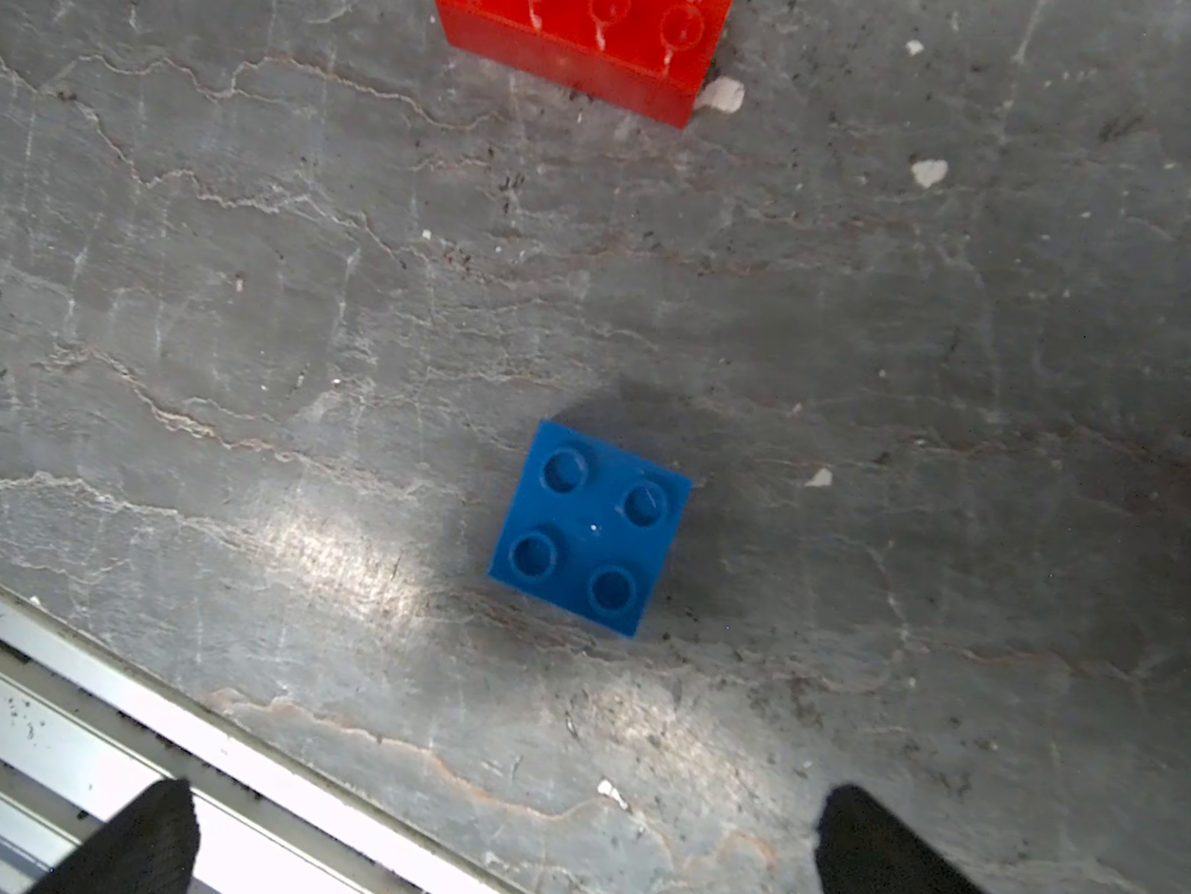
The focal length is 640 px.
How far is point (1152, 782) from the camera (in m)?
0.150
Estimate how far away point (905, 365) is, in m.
0.153
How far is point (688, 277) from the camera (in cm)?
15.8
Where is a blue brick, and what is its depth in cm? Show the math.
Position in the image: (595, 505)
Endpoints: (557, 605), (620, 449)
Apparent span = sqrt((620 - 557)^2 + (605 - 449)^2) = 168 px
Actual span: about 3.1 cm
Distance = focal length * actual span / apparent span = 640 * 3.1 / 168 = 11.8 cm
